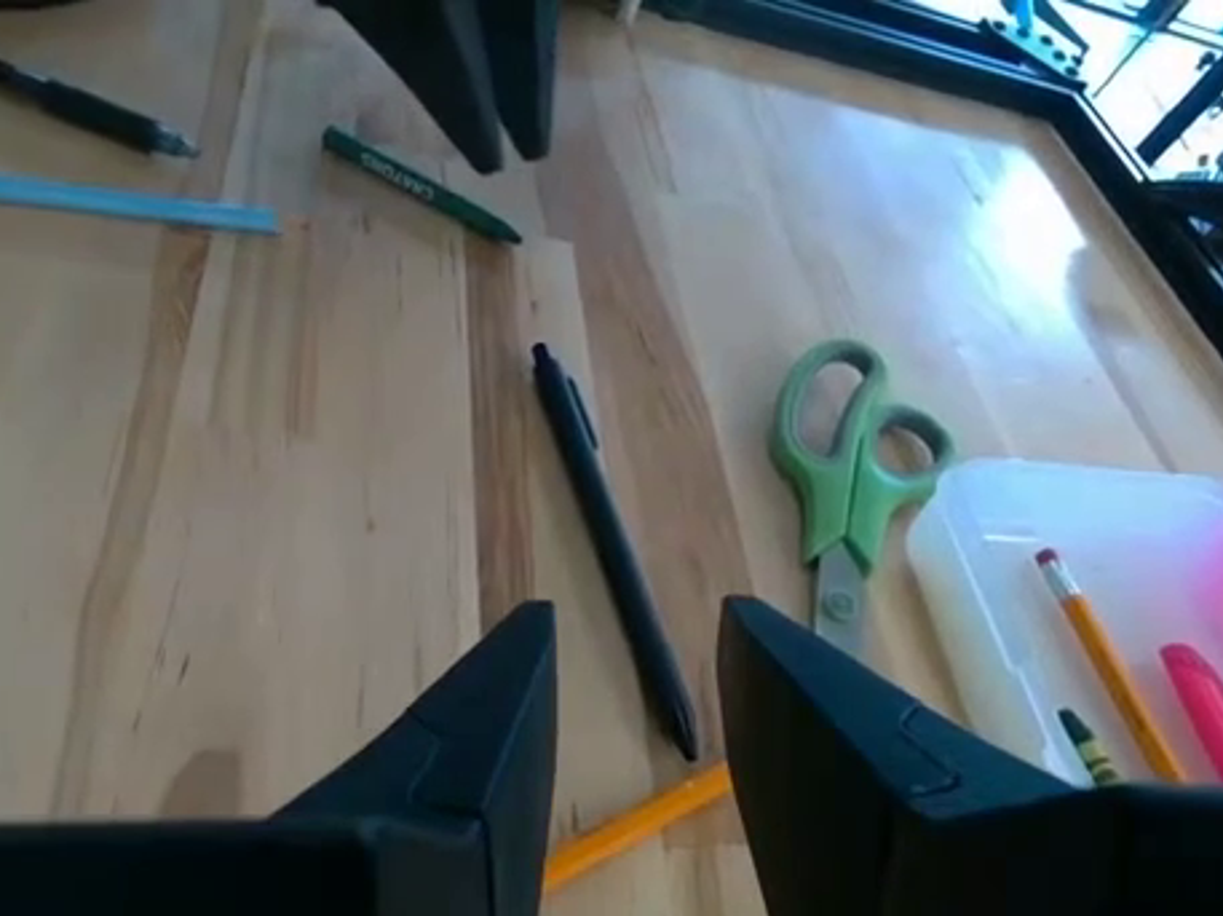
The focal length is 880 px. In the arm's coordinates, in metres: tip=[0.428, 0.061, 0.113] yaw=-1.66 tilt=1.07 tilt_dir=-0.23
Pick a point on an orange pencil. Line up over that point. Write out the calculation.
Orange pencil: at (635, 820)
Spot straight below the gripper: (472, 891)
Offset right in the image ~ 0.039 m
Offset up in the image ~ 0.018 m
Image right, in the arm's axes = (cos(yaw), sin(yaw)) = (cos(-1.66), sin(-1.66)) = (-0.089, -0.996)
Image up, in the arm's axes = (-sin(yaw), cos(yaw)) = (0.996, -0.089)
Move = offset right * image right + offset up * image up = 0.039 * (-0.089, -0.996) + 0.018 * (0.996, -0.089) = (0.014, -0.040) m
Goal = tip + move = (0.428, 0.061) + (0.014, -0.040) = (0.442, 0.021) m
Length of the move = sqrt(0.014**2 + (-0.040)**2) = 0.042 m
Lined up to begin with (within 0.02 m)? 0.042 >= 0.02, so no
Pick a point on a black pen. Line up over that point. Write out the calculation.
Black pen: at (614, 547)
Spot straight below the gripper: (472, 891)
Offset right in the image ~ 0.036 m
Offset up in the image ~ 0.096 m
Image right, in the arm's axes = (cos(yaw), sin(yaw)) = (cos(-1.66), sin(-1.66)) = (-0.089, -0.996)
Image up, in the arm's axes = (-sin(yaw), cos(yaw)) = (0.996, -0.089)
Move = offset right * image right + offset up * image up = 0.036 * (-0.089, -0.996) + 0.096 * (0.996, -0.089) = (0.092, -0.044) m
Goal = tip + move = (0.428, 0.061) + (0.092, -0.044) = (0.520, 0.017) m
Length of the move = sqrt(0.092**2 + (-0.044)**2) = 0.102 m
Lined up to begin with (within 0.02 m)? 0.102 >= 0.02, so no
